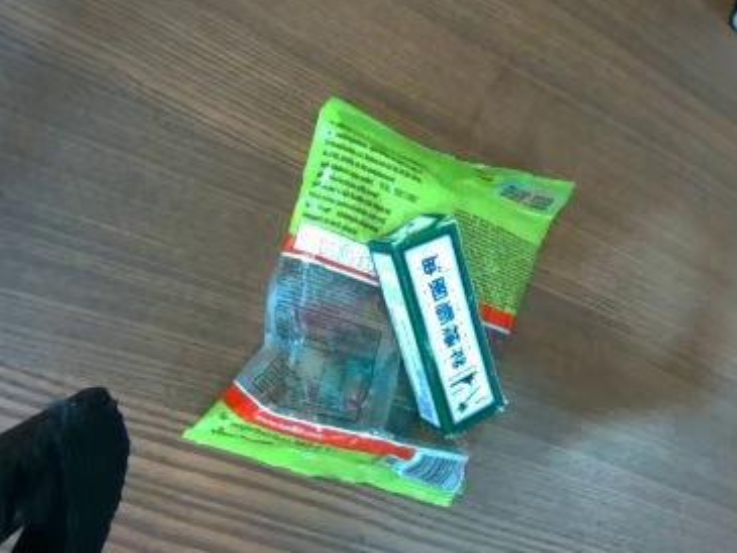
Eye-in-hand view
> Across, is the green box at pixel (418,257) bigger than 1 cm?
yes
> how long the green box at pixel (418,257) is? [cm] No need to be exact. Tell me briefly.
Probably 10 cm.
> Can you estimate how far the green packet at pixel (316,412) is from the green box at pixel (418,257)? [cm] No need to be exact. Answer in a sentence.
I'd say 8 cm.
